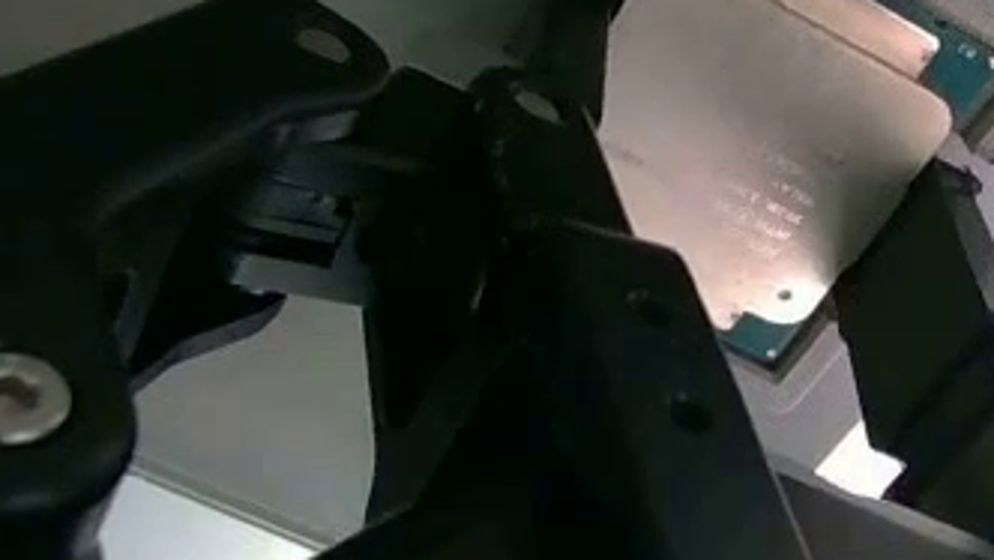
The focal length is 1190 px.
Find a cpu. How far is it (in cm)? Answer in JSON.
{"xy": [776, 175], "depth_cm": 14.4}
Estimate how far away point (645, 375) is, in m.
0.080
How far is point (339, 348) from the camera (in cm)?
17.9
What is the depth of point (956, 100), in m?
0.144
